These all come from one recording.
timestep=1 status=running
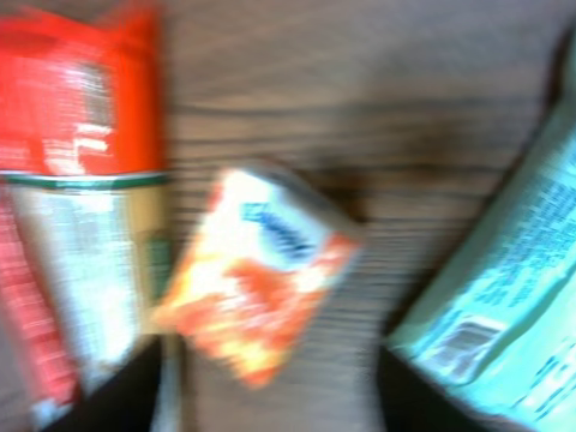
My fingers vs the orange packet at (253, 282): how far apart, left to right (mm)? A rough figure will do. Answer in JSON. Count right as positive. {"right_mm": -5}
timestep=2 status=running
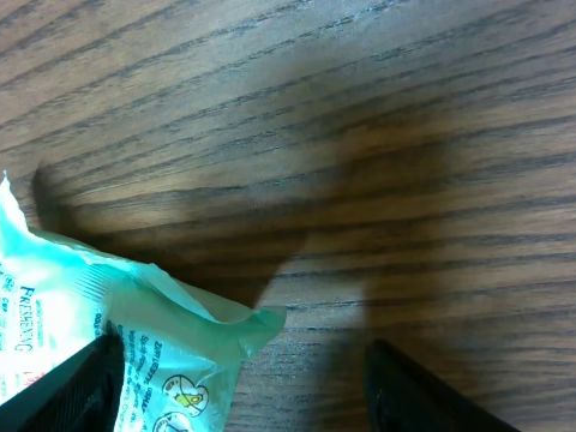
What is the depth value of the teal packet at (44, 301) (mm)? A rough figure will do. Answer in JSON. {"estimate_mm": 92}
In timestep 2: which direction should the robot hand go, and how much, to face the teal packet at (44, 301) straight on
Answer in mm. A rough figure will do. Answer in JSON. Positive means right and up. {"right_mm": -47, "up_mm": 14}
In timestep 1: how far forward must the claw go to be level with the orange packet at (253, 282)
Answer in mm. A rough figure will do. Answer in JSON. {"estimate_mm": 44}
